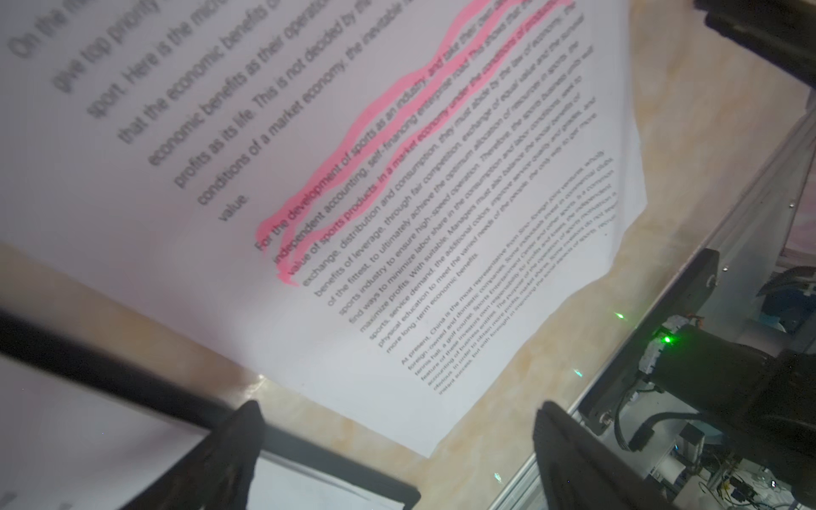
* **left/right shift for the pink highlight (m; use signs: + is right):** -0.003
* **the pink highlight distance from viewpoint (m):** 0.090
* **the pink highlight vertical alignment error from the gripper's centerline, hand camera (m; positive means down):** -0.088
